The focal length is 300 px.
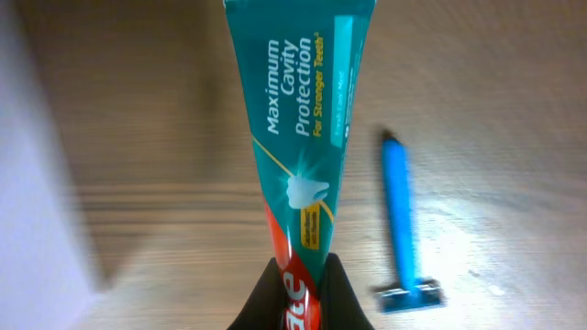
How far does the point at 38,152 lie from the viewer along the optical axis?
0.554 ft

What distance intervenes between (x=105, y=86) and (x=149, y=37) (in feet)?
0.132

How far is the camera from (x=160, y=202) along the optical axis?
7.47 inches

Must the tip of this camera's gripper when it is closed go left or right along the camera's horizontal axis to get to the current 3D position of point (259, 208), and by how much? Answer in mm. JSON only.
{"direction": "left", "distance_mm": 20}

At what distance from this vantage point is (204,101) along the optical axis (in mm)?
167

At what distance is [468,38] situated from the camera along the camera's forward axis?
5.92 inches

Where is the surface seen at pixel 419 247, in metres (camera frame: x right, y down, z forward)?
(0.082, 0.053, 0.188)

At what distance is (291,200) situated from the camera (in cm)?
7.1

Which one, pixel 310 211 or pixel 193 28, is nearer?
pixel 310 211

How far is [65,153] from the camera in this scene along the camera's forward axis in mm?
182

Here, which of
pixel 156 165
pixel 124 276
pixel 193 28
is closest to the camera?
pixel 193 28

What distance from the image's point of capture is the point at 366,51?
6.12 inches

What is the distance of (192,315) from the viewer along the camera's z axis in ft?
0.709

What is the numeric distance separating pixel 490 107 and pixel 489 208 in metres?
0.061

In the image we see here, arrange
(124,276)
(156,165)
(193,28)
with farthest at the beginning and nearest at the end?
(124,276) → (156,165) → (193,28)

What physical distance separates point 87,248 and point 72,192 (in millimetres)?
42

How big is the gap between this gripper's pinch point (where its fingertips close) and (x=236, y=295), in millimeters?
133

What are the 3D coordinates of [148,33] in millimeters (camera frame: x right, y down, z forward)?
(-76, -70, 158)

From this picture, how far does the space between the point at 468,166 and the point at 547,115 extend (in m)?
0.047

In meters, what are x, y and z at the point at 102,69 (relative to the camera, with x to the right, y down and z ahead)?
(-0.106, -0.053, 0.166)

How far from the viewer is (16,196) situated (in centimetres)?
15.3

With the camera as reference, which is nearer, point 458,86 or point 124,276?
point 458,86

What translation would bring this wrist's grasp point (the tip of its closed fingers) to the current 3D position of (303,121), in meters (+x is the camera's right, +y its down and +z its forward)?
(0.003, -0.044, -0.027)

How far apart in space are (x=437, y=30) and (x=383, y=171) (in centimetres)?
7.9

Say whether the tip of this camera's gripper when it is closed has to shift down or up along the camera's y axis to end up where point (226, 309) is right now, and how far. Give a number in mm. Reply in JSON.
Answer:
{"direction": "down", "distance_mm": 70}

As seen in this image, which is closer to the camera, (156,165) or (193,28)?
(193,28)
